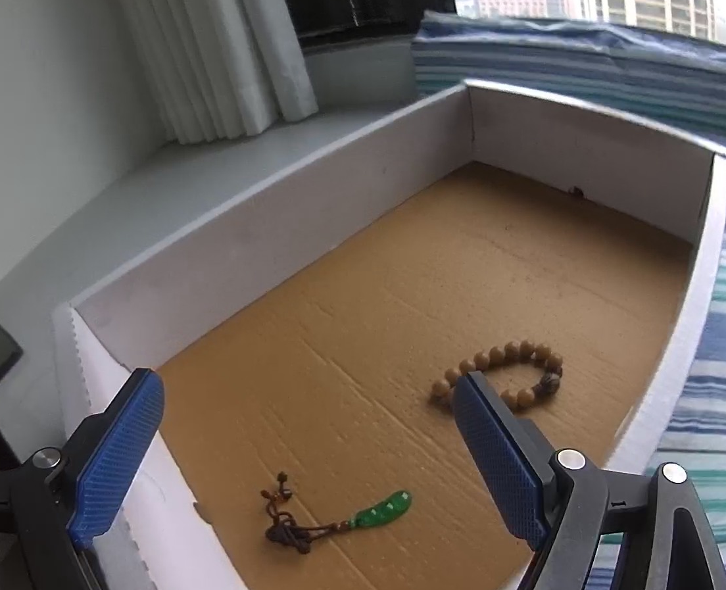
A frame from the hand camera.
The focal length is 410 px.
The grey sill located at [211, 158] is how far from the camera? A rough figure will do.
Maybe 65 centimeters.
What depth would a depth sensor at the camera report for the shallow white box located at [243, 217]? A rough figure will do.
29 centimeters or so.
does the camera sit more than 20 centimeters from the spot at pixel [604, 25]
yep
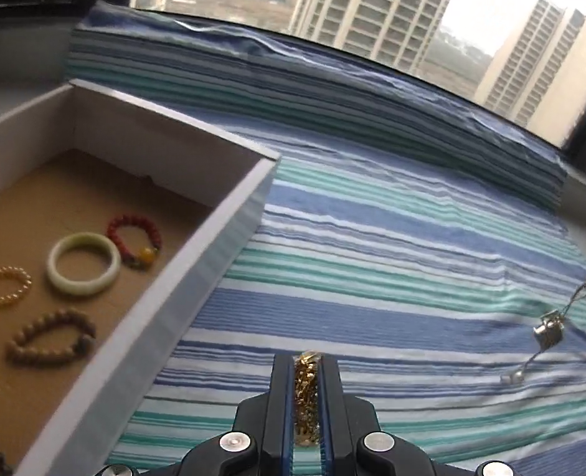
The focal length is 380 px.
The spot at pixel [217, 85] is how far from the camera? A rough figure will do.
Maybe 61 centimeters.
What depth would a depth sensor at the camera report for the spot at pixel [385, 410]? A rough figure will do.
33 centimeters or so.
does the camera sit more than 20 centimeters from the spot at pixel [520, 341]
yep
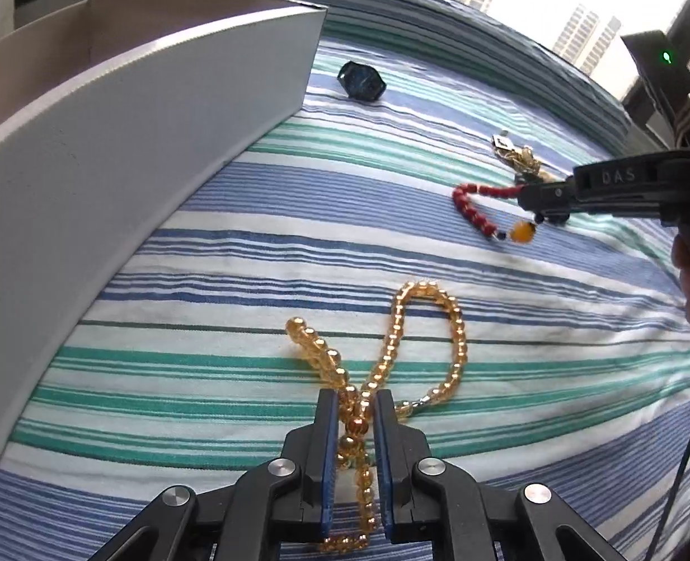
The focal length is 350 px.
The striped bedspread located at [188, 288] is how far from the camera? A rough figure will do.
Maybe 15 centimeters.
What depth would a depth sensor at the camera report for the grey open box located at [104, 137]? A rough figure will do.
11 centimeters or so.
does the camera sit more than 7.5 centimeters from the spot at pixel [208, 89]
yep
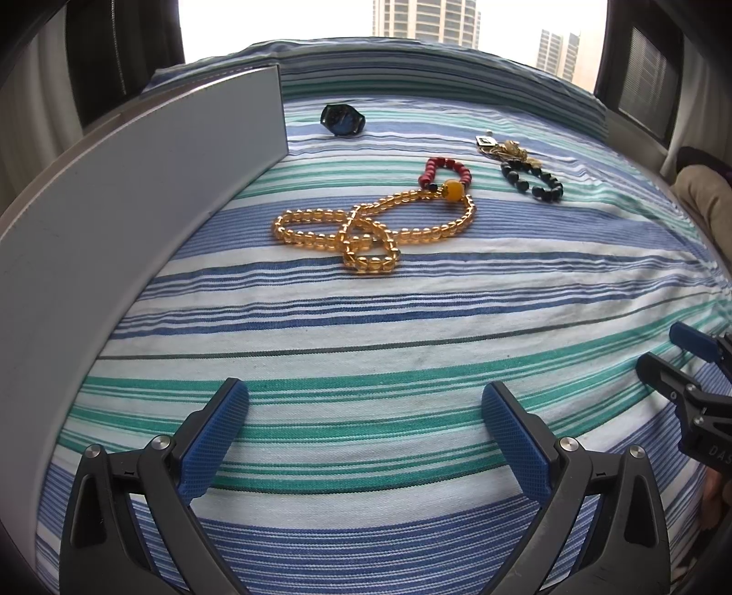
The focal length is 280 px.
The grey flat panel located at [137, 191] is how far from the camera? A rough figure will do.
Maybe 12 centimeters.
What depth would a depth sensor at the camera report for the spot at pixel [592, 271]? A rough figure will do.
15 centimeters or so.
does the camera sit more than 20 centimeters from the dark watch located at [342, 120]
yep
